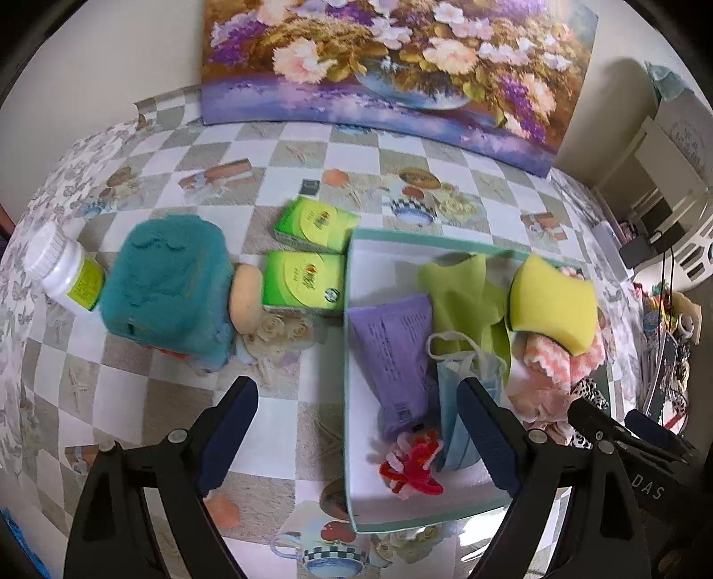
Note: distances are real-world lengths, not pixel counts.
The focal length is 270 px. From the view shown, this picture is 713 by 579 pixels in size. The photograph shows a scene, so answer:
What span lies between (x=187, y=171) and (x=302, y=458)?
0.35 meters

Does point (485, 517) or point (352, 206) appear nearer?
point (485, 517)

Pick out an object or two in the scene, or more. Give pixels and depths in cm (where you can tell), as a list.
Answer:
- pill bottle (62, 272)
- teal plush toy (167, 285): 12.4 cm

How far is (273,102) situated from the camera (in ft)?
0.98

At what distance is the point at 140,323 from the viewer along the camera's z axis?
0.12 meters

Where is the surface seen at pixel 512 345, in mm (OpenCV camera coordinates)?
(152, 38, 232)

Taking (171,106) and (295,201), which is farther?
(171,106)

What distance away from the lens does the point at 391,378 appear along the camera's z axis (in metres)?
0.18

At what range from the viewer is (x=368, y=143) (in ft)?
1.06

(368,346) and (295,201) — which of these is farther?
(295,201)

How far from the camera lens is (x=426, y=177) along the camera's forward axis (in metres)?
0.31

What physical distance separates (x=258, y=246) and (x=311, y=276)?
0.239ft

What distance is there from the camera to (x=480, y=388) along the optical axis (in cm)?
9.7

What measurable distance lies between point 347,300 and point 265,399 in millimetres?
97

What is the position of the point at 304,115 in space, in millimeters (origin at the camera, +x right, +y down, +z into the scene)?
(-73, -276, 322)

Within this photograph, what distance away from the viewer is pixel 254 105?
0.30m

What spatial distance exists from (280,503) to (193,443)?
142mm

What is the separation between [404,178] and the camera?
30.2 centimetres
